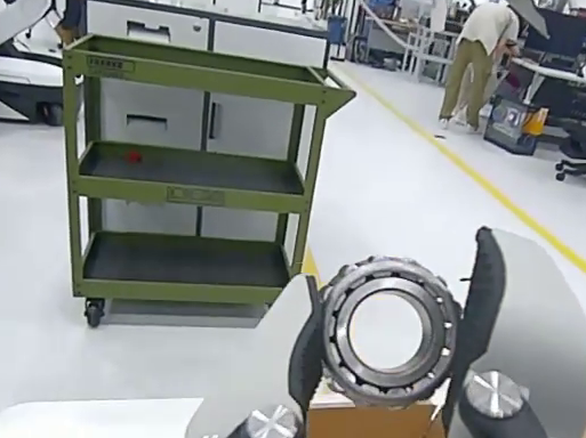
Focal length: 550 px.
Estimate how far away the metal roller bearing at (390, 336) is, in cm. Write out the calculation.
Actual span ≈ 3.4 cm
Opposite edges: (390, 258), (390, 406)
Span in pixels = 406 - 258 = 148 px
Distance = focal length · actual span / span in pixels = 550 · 3.4 / 148 = 12.6 cm
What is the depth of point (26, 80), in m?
2.753
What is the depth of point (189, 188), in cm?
145.2
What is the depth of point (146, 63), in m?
1.262
